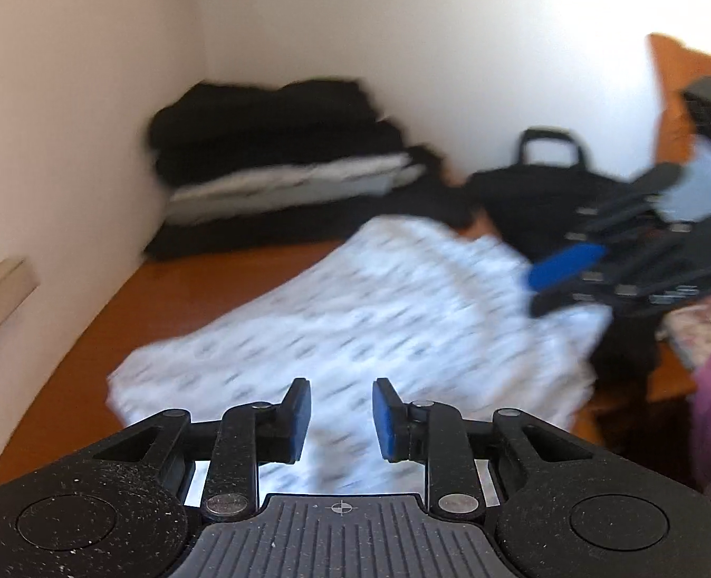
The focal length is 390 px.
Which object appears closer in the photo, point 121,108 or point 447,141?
point 121,108

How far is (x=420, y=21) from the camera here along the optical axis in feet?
1.83

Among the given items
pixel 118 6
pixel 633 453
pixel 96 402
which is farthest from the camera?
pixel 633 453

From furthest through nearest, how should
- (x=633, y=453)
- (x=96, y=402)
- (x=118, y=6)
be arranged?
(x=633, y=453), (x=118, y=6), (x=96, y=402)

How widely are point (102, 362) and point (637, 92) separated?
0.95m

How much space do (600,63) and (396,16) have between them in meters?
0.40

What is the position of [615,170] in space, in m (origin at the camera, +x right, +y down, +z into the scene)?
(0.533, -0.242, 0.658)

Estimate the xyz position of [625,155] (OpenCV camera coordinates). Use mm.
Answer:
(554, -272, 640)

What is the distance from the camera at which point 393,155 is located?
0.46 metres

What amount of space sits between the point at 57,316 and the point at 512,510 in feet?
1.26

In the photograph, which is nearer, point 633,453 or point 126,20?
point 126,20

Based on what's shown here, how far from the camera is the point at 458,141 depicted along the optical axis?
2.184 feet

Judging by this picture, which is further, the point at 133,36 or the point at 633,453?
the point at 633,453

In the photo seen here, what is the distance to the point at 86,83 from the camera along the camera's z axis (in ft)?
1.04

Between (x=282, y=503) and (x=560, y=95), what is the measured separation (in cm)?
77.9

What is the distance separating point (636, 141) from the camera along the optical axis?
2.036 feet

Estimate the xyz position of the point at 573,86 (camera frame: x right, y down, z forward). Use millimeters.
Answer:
(409, -378, 588)

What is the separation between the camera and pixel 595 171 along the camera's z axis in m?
0.65

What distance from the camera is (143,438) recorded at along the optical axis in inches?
3.07

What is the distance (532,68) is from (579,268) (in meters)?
0.57

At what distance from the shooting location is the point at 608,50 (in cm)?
53.9

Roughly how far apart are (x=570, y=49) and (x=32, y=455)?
3.026 ft

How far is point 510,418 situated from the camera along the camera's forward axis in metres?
0.09
